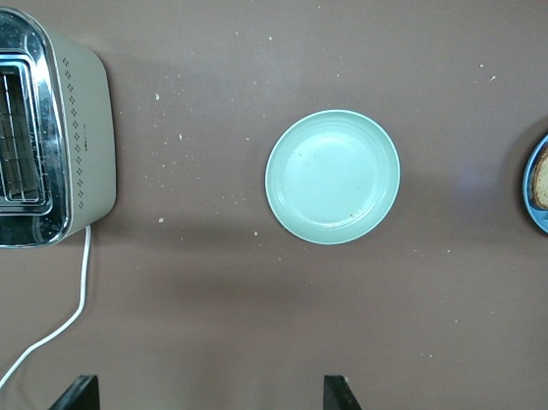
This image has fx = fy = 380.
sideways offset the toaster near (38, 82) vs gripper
It comes to 19.1 centimetres left.
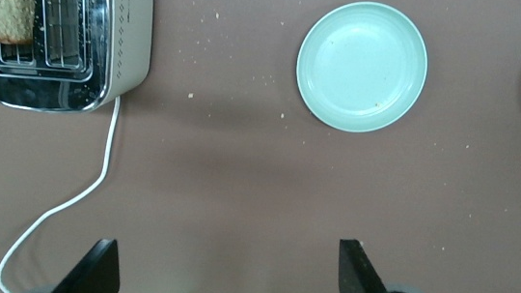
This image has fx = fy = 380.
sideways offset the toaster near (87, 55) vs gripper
It comes to 17.4 centimetres left.
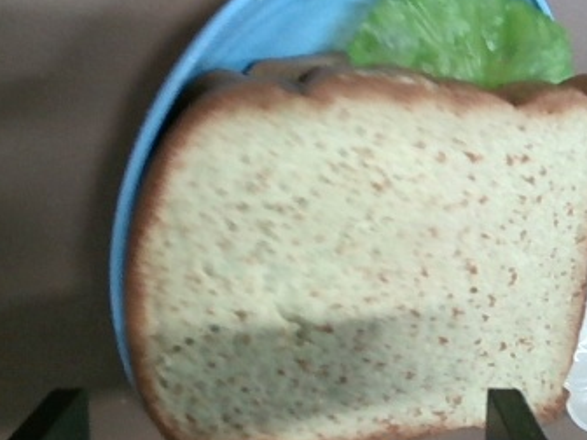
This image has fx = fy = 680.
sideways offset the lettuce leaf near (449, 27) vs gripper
It comes to 4.9 centimetres right.
